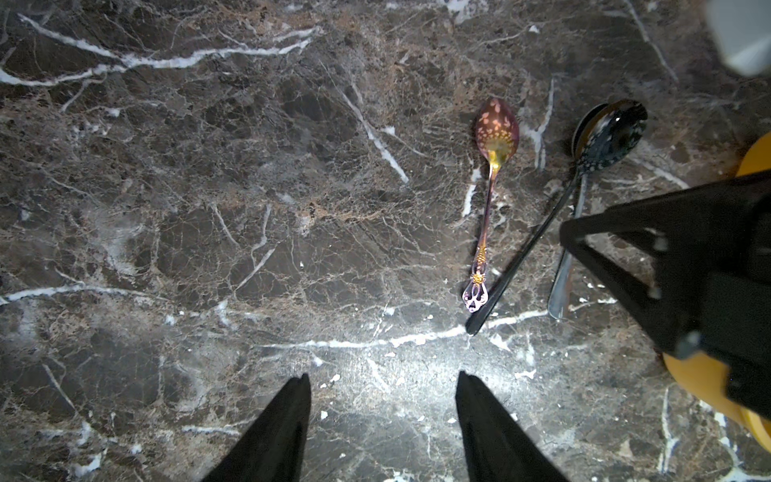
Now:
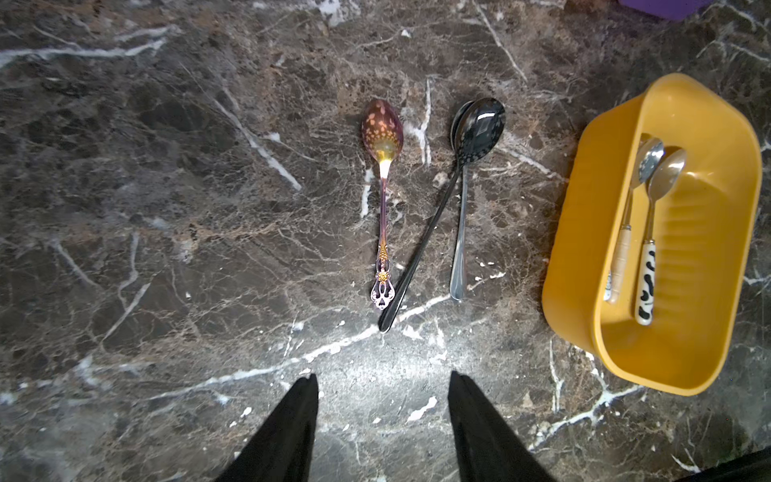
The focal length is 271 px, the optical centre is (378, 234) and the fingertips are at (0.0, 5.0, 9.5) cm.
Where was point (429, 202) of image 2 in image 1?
[537, 210]
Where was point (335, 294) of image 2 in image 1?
[427, 288]
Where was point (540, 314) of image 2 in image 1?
[657, 355]
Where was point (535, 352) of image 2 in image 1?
[644, 397]
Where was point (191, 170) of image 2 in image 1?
[317, 156]
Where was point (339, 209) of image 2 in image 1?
[441, 206]
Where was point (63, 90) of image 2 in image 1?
[232, 82]
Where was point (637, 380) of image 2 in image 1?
out of view
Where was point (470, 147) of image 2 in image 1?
[596, 154]
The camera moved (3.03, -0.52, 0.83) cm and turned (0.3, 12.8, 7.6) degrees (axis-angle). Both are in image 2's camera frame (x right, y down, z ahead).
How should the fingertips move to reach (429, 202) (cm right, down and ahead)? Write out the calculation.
Match in image 1: (537, 210)
Lens distortion: small
Without the rotation = (537, 210) rotated by (-0.3, -12.8, -7.6) degrees = (460, 199)
Parallax in x = 460 - 429 = 31 px
Pixels from centre = 460 - 378 = 82 px
Depth = (focal length * move right - pixels from centre * move ahead) / parallax = (271 * 3.03 - 82 * 0.83) / 31 = (821.13 - 68.06) / 31 = 753.07 / 31 = 24.3 cm
Right of the camera ≈ 4.5 cm
Down from the camera ≈ -2.6 cm
From the fingertips = (right, down, depth) - fingertips = (4.5, -2.6, 24.3) - (0.0, 5.0, 9.5) = (4.5, -7.6, 14.8) cm
Between the fingers? no
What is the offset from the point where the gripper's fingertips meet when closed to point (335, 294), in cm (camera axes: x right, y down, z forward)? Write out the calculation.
Match in image 1: (427, 288)
Lens distortion: small
Without the rotation = (427, 288) rotated by (-0.3, -12.8, -7.6) degrees = (373, 286)
Parallax in x = 373 - 335 = 38 px
Pixels from centre = 373 - 378 = -5 px
Depth = (focal length * move right - pixels from centre * move ahead) / parallax = (271 * 3.03 - (-5) * 0.83) / 38 = (821.13 - (-4.15)) / 38 = 825.28 / 38 = 21.7 cm
Right of the camera ≈ -3.4 cm
Down from the camera ≈ 4.5 cm
From the fingertips = (right, down, depth) - fingertips = (-3.4, 4.5, 21.7) - (0.0, 5.0, 9.5) = (-3.4, -0.5, 12.2) cm
Between the fingers? no
